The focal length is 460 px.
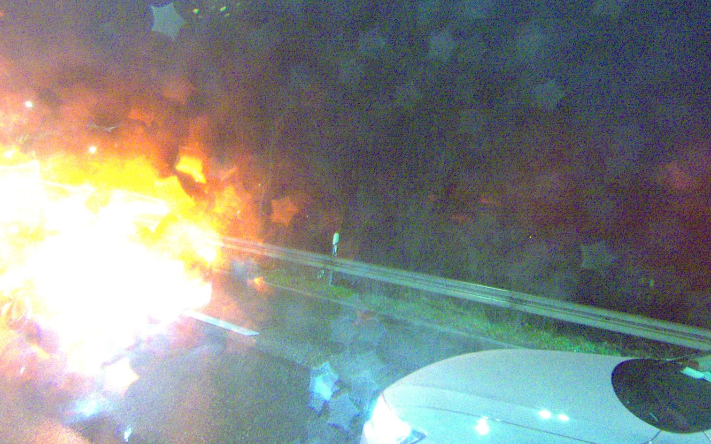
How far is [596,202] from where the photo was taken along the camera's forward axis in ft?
75.8

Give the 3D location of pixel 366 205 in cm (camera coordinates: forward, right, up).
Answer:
(1491, 34, 50)

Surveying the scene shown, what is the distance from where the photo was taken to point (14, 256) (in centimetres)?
445

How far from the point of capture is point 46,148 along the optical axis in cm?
3375

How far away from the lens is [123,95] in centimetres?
3961

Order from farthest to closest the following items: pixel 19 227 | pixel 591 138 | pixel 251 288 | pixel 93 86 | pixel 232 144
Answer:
pixel 93 86
pixel 232 144
pixel 591 138
pixel 251 288
pixel 19 227

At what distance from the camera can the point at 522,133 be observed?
12.5 metres

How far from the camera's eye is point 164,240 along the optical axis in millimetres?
4789

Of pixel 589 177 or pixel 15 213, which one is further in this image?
pixel 589 177

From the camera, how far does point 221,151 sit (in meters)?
17.0

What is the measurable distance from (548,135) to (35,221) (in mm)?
11408

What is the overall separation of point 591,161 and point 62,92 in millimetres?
37765

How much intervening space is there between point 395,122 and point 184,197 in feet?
30.7

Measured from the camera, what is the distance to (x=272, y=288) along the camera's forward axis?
10035 millimetres

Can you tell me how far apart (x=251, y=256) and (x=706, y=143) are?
12724 millimetres

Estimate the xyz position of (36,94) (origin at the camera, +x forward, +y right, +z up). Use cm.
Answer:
(3702, -2540, 982)

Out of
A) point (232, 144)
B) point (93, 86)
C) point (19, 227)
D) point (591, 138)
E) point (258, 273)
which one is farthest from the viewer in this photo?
point (93, 86)

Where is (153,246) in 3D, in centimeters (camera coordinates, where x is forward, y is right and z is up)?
(473, -206, -24)

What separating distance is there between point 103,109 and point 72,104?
212 centimetres

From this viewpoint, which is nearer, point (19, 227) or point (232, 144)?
point (19, 227)

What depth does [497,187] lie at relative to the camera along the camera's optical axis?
12478 millimetres

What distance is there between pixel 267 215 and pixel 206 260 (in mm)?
11753

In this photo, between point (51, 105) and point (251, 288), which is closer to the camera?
point (251, 288)
